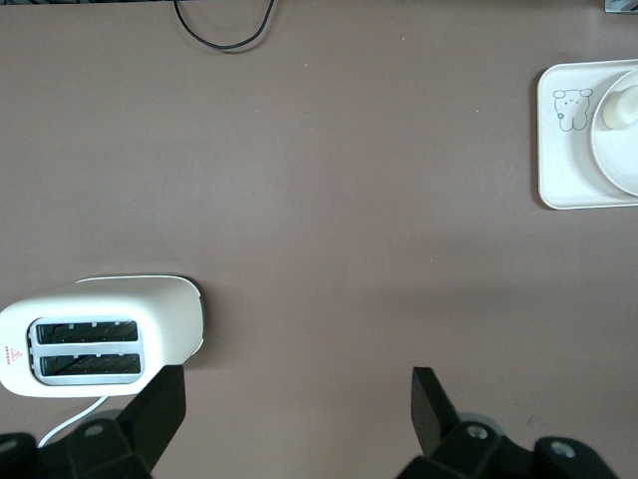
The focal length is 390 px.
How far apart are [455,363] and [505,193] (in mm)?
287

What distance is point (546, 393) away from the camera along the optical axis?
632mm

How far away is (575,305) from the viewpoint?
62.1 centimetres

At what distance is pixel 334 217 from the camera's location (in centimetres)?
61.6

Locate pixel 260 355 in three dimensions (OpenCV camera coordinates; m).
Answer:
(-0.101, 0.184, 0.635)

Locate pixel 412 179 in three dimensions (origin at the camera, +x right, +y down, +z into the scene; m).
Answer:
(0.142, -0.102, 0.610)

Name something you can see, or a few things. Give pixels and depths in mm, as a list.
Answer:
- plate [620, 159]: 600 mm
- tray [564, 169]: 602 mm
- bun [620, 104]: 564 mm
- white toaster [99, 333]: 524 mm

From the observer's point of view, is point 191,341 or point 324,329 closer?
point 191,341

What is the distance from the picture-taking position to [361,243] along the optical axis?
0.62 m

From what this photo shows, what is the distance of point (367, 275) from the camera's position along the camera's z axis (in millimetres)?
623

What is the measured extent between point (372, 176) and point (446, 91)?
0.17 metres

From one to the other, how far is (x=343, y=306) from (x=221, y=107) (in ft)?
1.22

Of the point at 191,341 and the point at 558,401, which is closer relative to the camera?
the point at 191,341

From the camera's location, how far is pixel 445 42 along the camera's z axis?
1.948 feet

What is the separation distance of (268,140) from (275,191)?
80 mm

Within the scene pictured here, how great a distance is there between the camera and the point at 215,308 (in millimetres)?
630

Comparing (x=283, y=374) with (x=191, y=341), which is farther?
(x=283, y=374)

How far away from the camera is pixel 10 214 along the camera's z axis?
2.045ft
